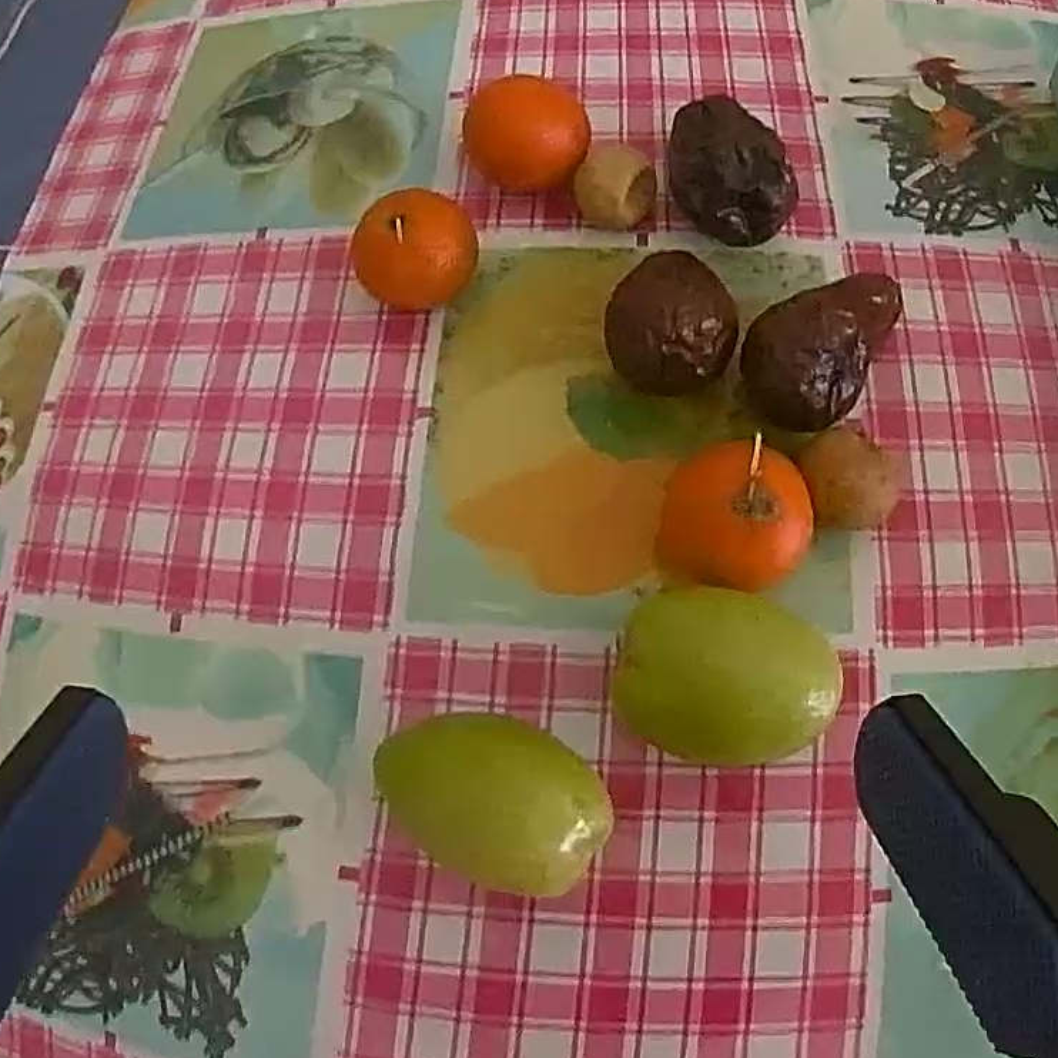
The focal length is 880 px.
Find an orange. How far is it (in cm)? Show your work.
Pixel: (521, 126)
Endpoints: (465, 113), (584, 153)
Size in the image = √((584 − 465)² + (153 − 113)²) = 126 px
True size ≈ 3.8 cm
Distance = focal length × true size ÷ size in the image = 880 × 3.8 ÷ 126 = 26.5 cm
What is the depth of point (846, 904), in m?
0.173
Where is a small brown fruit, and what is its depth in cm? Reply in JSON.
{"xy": [853, 479], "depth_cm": 19.6}
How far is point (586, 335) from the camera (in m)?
0.248
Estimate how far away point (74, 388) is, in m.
0.266
